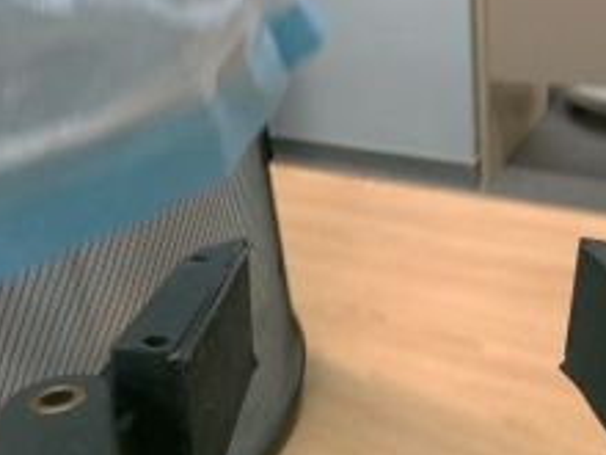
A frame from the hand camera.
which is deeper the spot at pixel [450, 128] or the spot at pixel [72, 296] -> Between the spot at pixel [72, 296] and the spot at pixel [450, 128], the one that lies farther from the camera is the spot at pixel [450, 128].
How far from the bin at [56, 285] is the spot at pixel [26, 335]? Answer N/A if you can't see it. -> The direct distance between the spot at pixel [26, 335] and the bin at [56, 285] works out to 27 millimeters.
